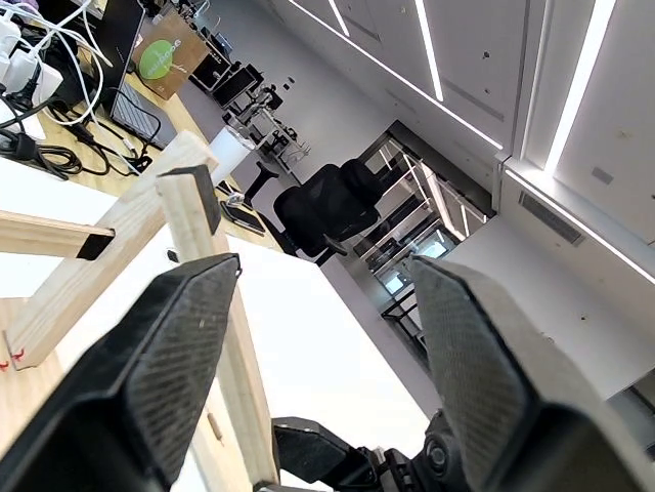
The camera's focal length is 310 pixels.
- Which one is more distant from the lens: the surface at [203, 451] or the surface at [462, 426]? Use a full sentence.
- In this photo, of the surface at [203, 451] and the surface at [462, 426], the more distant one is the surface at [203, 451].
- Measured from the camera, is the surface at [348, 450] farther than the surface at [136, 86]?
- No
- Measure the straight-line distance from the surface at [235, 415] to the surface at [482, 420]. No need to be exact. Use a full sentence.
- The distance from the surface at [235, 415] to the surface at [482, 420] is 6in.
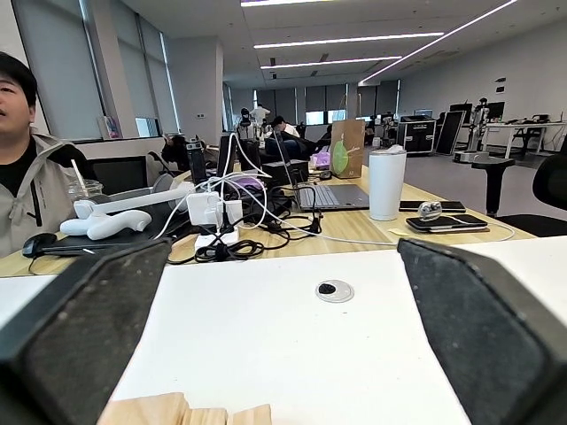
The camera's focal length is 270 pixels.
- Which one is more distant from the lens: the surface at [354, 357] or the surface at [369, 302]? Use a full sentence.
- In this photo, of the surface at [354, 357] and the surface at [369, 302], the more distant one is the surface at [369, 302].
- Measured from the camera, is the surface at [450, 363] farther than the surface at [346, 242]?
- No
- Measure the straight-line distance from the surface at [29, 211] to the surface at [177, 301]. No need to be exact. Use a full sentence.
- The distance from the surface at [29, 211] to the surface at [177, 301] is 27in.
